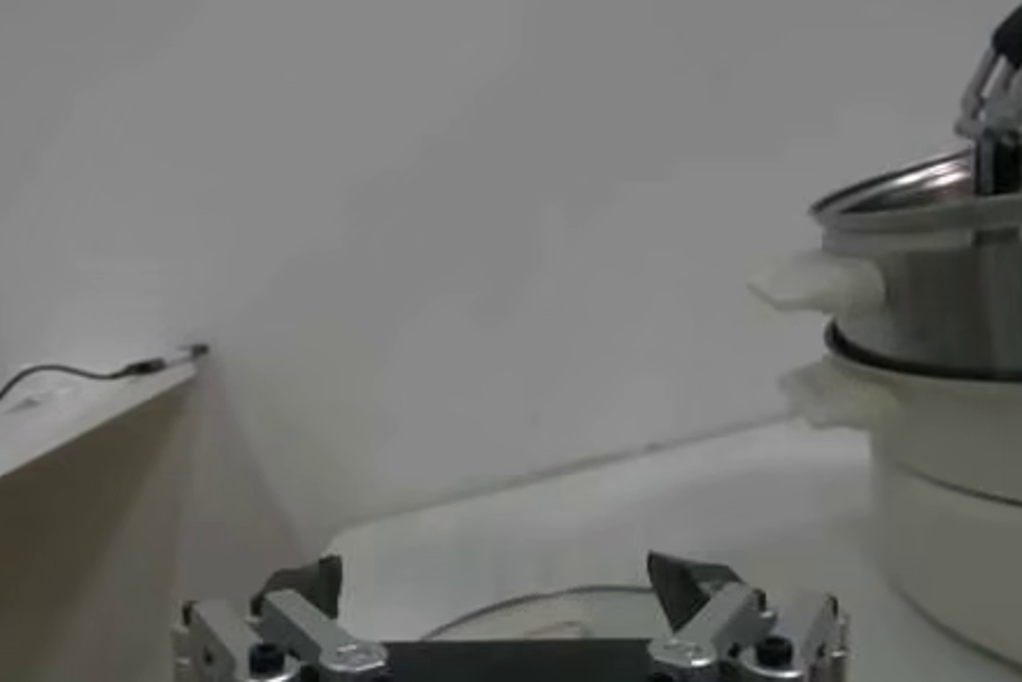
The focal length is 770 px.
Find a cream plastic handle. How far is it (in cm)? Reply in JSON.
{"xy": [825, 282], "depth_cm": 35.1}
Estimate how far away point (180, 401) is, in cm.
79.0
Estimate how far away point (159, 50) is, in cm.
71.0
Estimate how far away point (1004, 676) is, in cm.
34.8
